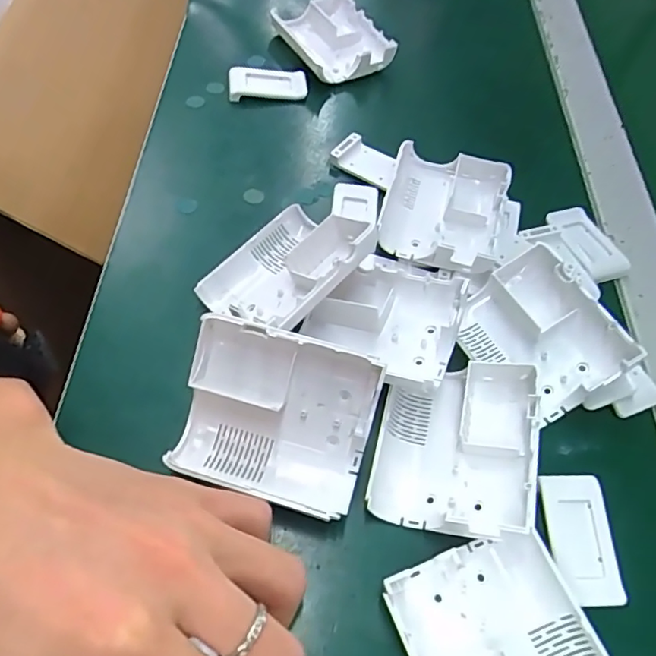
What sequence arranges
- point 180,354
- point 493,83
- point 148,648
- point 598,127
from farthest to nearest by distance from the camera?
point 598,127
point 493,83
point 180,354
point 148,648

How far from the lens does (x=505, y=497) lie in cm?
24.2

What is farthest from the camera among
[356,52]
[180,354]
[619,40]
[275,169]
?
[619,40]

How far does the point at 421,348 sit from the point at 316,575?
115 mm

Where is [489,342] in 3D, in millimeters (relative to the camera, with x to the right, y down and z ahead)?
(88, 8, 306)

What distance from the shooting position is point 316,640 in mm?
225

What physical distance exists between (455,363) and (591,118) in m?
0.472

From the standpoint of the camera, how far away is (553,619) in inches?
8.94

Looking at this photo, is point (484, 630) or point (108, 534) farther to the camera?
point (484, 630)

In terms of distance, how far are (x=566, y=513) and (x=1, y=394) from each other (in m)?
0.238

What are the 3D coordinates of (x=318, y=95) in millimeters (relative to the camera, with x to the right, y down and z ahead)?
(-7, -174, 420)

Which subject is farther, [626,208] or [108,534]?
[626,208]

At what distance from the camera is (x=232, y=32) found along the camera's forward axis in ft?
1.525

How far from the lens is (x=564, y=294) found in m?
0.296

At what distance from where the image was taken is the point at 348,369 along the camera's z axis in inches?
9.31

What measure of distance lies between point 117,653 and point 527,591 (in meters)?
0.165

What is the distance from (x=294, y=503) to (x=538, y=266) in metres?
0.183

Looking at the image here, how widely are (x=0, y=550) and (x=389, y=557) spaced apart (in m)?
0.150

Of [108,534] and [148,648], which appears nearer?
[148,648]

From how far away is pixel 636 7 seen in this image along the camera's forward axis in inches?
34.21

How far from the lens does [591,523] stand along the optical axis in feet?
0.833

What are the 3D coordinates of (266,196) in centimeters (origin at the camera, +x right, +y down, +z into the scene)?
(-3.9, -8.3, 35.5)

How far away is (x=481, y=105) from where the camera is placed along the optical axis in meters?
0.488
